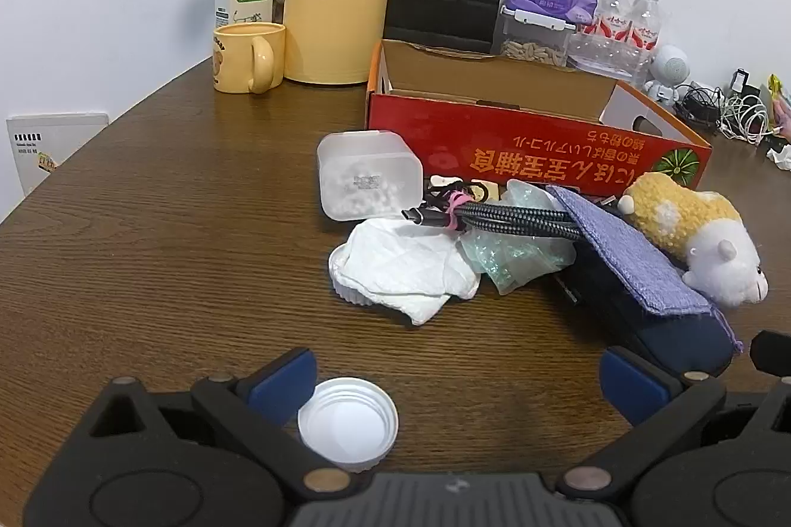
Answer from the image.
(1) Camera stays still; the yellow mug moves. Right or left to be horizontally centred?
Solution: Right.
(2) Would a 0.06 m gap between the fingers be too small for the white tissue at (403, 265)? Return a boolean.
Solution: True
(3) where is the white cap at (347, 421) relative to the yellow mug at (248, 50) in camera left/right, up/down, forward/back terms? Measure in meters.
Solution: 0.202 m right / 0.298 m down / 0.279 m back.
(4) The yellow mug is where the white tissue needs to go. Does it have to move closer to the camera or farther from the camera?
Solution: Farther.
